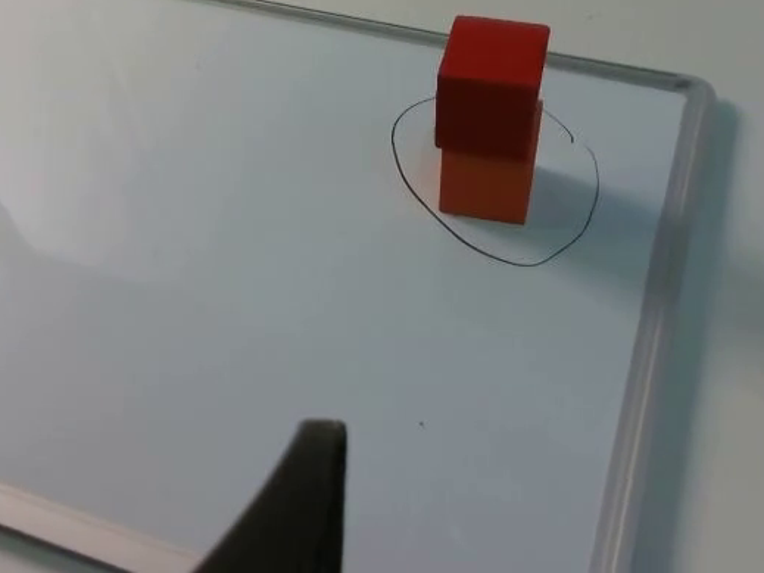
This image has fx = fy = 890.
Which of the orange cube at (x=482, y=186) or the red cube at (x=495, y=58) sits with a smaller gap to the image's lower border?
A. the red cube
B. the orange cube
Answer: B
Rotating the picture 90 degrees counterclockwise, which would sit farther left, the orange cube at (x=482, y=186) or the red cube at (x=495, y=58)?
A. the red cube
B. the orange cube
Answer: A
